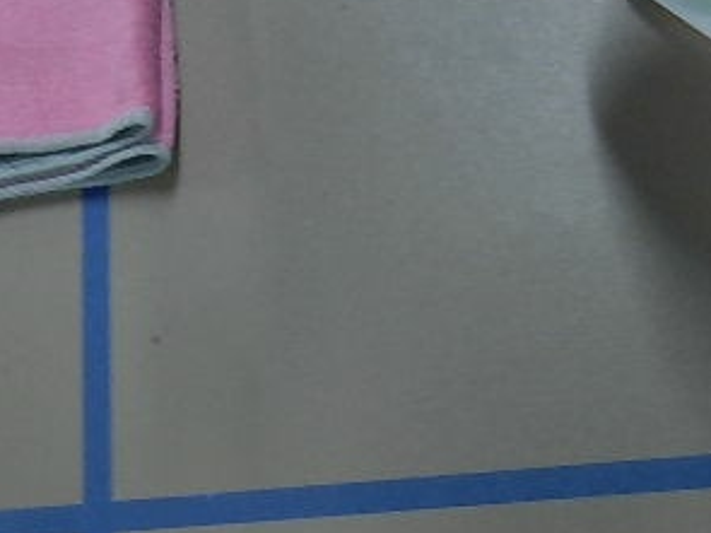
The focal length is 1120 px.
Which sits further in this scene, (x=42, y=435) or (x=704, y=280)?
(x=42, y=435)

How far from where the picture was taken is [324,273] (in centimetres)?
36.8

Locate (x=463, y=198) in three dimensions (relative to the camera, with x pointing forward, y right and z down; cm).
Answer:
(36.7, 3.5, -2.2)

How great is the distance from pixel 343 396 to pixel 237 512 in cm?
5.0

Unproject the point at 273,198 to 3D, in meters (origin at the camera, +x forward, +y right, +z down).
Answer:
(0.379, -0.027, -0.022)

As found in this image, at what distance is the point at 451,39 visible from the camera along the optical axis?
1.261ft

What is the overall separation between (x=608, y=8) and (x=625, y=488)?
0.159m

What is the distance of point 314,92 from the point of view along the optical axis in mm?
388

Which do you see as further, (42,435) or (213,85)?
(213,85)

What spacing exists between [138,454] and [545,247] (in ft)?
0.485

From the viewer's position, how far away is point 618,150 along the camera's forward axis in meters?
0.362

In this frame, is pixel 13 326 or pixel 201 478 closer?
pixel 201 478

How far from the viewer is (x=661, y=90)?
1.199ft

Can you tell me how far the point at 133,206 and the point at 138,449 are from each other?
0.276 ft

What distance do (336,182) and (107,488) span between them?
4.95 inches

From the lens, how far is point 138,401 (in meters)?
0.367

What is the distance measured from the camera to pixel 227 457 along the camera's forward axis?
356 mm

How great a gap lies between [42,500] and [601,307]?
0.191 m

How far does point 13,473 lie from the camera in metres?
0.368

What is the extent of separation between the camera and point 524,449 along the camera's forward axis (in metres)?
0.340

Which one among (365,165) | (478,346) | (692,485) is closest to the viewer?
(692,485)

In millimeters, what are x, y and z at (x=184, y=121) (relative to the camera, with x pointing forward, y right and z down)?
(393, -59, -50)

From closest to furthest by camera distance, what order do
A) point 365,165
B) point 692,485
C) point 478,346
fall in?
point 692,485 < point 478,346 < point 365,165
